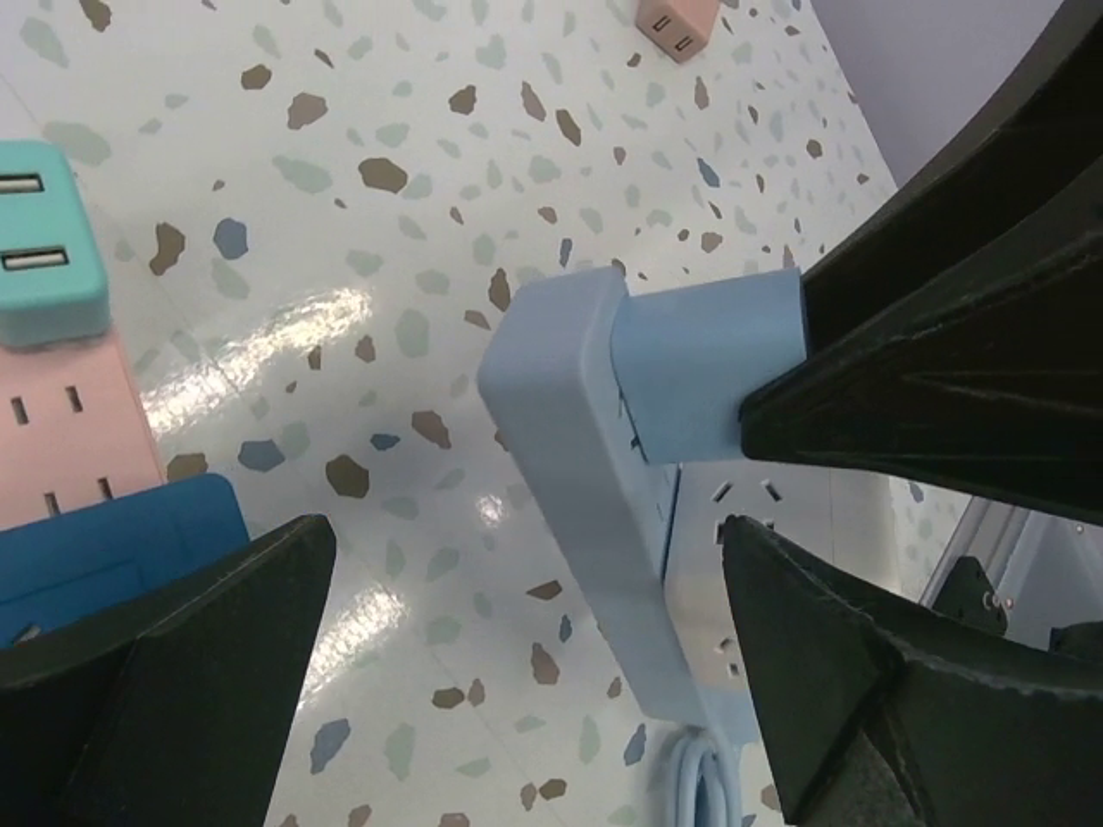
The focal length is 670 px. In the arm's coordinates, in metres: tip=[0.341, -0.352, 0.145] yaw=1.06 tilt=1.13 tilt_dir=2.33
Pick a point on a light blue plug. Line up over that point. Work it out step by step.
Light blue plug: at (52, 267)
Where the gripper would land: (352, 541)
Error right in the picture ≈ -0.096 m
Error up in the picture ≈ 0.060 m
Picture right, in the arm's axes = (cos(yaw), sin(yaw)) = (cos(1.06), sin(1.06)) = (0.489, 0.872)
Picture up, in the arm's axes = (-sin(yaw), cos(yaw)) = (-0.872, 0.489)
Move = error right × picture right + error up × picture up = -0.096 × (0.489, 0.872) + 0.060 × (-0.872, 0.489) = (-0.099, -0.054) m
Target = tip + move = (0.341, -0.352) + (-0.099, -0.054) = (0.242, -0.406) m
Distance to move = √((-0.099)² + (-0.054)²) = 0.113 m
Already lined up (within 0.02 m)? 0.113 ≥ 0.02, so no
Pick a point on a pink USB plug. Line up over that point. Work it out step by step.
Pink USB plug: at (676, 26)
Where the gripper would land: (352, 541)
Error right in the picture ≈ 0.160 m
Error up in the picture ≈ 0.293 m
Picture right, in the arm's axes = (cos(yaw), sin(yaw)) = (cos(1.06), sin(1.06)) = (0.489, 0.872)
Picture up, in the arm's axes = (-sin(yaw), cos(yaw)) = (-0.872, 0.489)
Move = error right × picture right + error up × picture up = 0.160 × (0.489, 0.872) + 0.293 × (-0.872, 0.489) = (-0.177, 0.283) m
Target = tip + move = (0.341, -0.352) + (-0.177, 0.283) = (0.164, -0.069) m
Distance to move = √((-0.177)² + 0.283²) = 0.334 m
Already lined up (within 0.02 m)? 0.334 ≥ 0.02, so no
